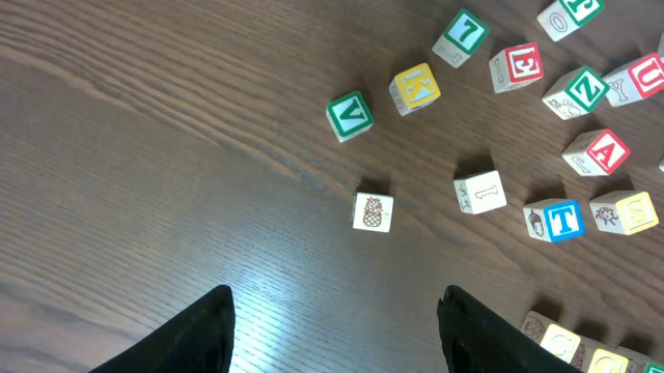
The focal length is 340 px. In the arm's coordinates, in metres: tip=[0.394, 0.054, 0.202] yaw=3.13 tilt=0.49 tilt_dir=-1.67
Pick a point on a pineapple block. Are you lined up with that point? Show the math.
Pineapple block: at (371, 210)
Spot straight below the gripper: (322, 230)
Offset right in the picture: about 0.040 m
Offset up in the picture: about 0.019 m
Picture right, in the arm's axes = (cos(yaw), sin(yaw)) = (cos(3.13), sin(3.13)) = (-1.000, 0.012)
Picture up, in the arm's axes = (-sin(yaw), cos(yaw)) = (-0.012, -1.000)
Move = offset right * picture right + offset up * picture up = 0.040 * (-1.000, 0.012) + 0.019 * (-0.012, -1.000) = (-0.040, -0.019) m
Target = tip + move = (0.394, 0.054) + (-0.040, -0.019) = (0.354, 0.035) m
Length of the move = sqrt((-0.040)^2 + (-0.019)^2) = 0.044 m
Lined up (within 0.02 m)? 0.044 >= 0.02, so no
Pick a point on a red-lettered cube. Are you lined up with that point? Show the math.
Red-lettered cube: at (598, 151)
Spot straight below the gripper: (322, 230)
Offset right in the picture: about 0.231 m
Offset up in the picture: about 0.070 m
Picture right, in the arm's axes = (cos(yaw), sin(yaw)) = (cos(3.13), sin(3.13)) = (-1.000, 0.012)
Picture up, in the arm's axes = (-sin(yaw), cos(yaw)) = (-0.012, -1.000)
Move = offset right * picture right + offset up * picture up = 0.231 * (-1.000, 0.012) + 0.070 * (-0.012, -1.000) = (-0.232, -0.067) m
Target = tip + move = (0.394, 0.054) + (-0.232, -0.067) = (0.162, -0.013) m
Length of the move = sqrt((-0.232)^2 + (-0.067)^2) = 0.241 m
Lined up (within 0.02 m)? 0.241 >= 0.02, so no
